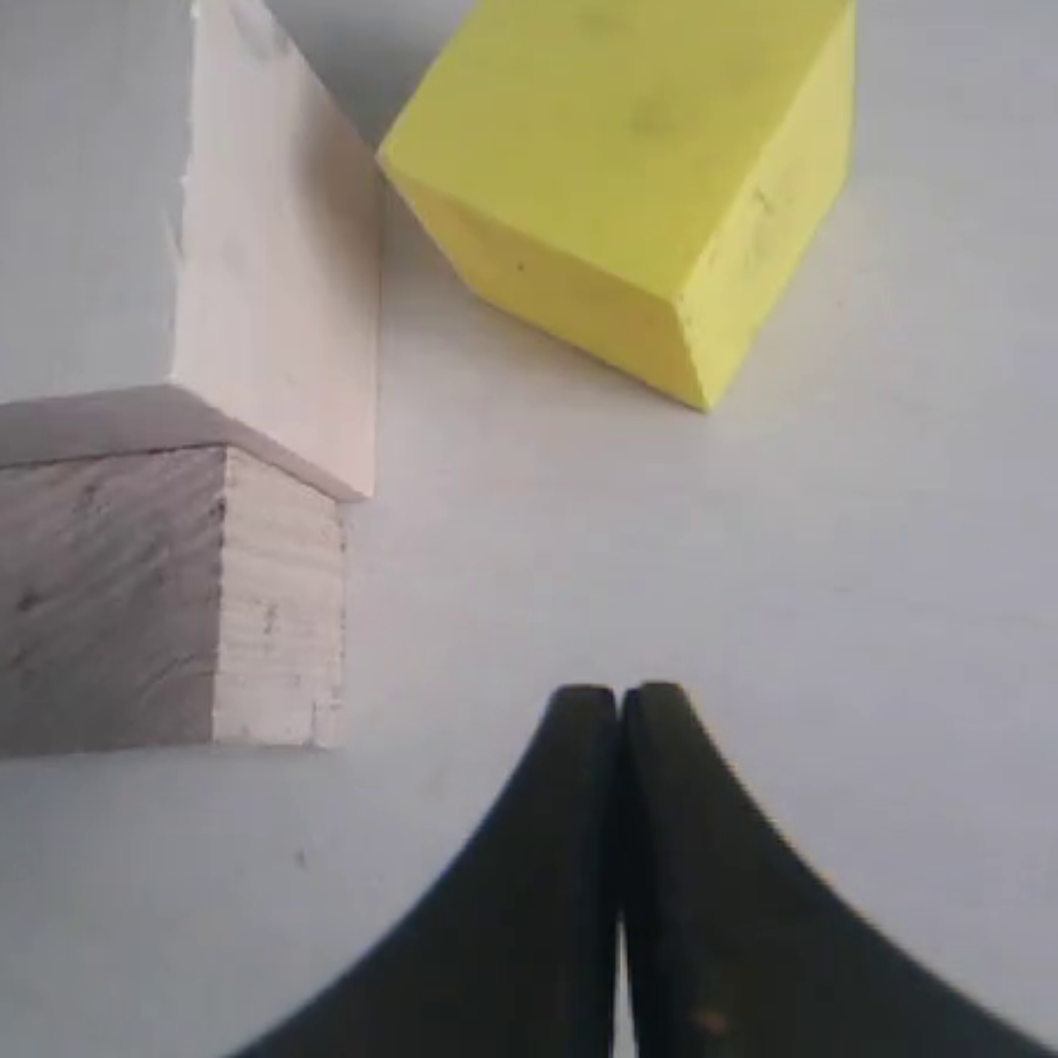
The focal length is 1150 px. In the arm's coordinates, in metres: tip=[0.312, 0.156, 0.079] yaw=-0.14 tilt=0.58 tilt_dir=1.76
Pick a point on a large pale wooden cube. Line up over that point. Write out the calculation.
Large pale wooden cube: pixel (122, 197)
Going straight down, the gripper lands at: (711, 731)
Error right in the image ≈ -0.085 m
Error up in the image ≈ 0.082 m
Image right, in the arm's axes = (cos(yaw), sin(yaw)) = (cos(-0.14), sin(-0.14)) = (0.990, -0.140)
Image up, in the arm's axes = (-sin(yaw), cos(yaw)) = (0.140, 0.990)
Move = error right * image right + error up * image up = -0.085 * (0.990, -0.140) + 0.082 * (0.140, 0.990) = (-0.073, 0.093) m
New position = tip + move = (0.312, 0.156) + (-0.073, 0.093) = (0.239, 0.249) m
Length of the move = sqrt((-0.073)^2 + 0.093^2) = 0.118 m
Lined up before the move (within 0.02 m)? 0.118 >= 0.02, so no
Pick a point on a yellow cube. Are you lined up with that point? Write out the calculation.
Yellow cube: pixel (621, 150)
Going straight down, the gripper lands at: (711, 731)
Error right in the image ≈ -0.010 m
Error up in the image ≈ 0.095 m
Image right, in the arm's axes = (cos(yaw), sin(yaw)) = (cos(-0.14), sin(-0.14)) = (0.990, -0.140)
Image up, in the arm's axes = (-sin(yaw), cos(yaw)) = (0.140, 0.990)
Move = error right * image right + error up * image up = -0.010 * (0.990, -0.140) + 0.095 * (0.140, 0.990) = (0.003, 0.095) m
New position = tip + move = (0.312, 0.156) + (0.003, 0.095) = (0.315, 0.251) m
Length of the move = sqrt(0.003^2 + 0.095^2) = 0.095 m
Lined up (within 0.02 m)? 0.095 >= 0.02, so no
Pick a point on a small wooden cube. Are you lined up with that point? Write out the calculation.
Small wooden cube: pixel (153, 600)
Going straight down, the gripper lands at: (711, 731)
Error right in the image ≈ -0.088 m
Error up in the image ≈ 0.021 m
Image right, in the arm's axes = (cos(yaw), sin(yaw)) = (cos(-0.14), sin(-0.14)) = (0.990, -0.140)
Image up, in the arm's axes = (-sin(yaw), cos(yaw)) = (0.140, 0.990)
Move = error right * image right + error up * image up = -0.088 * (0.990, -0.140) + 0.021 * (0.140, 0.990) = (-0.084, 0.033) m
New position = tip + move = (0.312, 0.156) + (-0.084, 0.033) = (0.228, 0.189) m
Length of the move = sqrt((-0.084)^2 + 0.033^2) = 0.090 m
Lined up (within 0.02 m)? 0.090 >= 0.02, so no
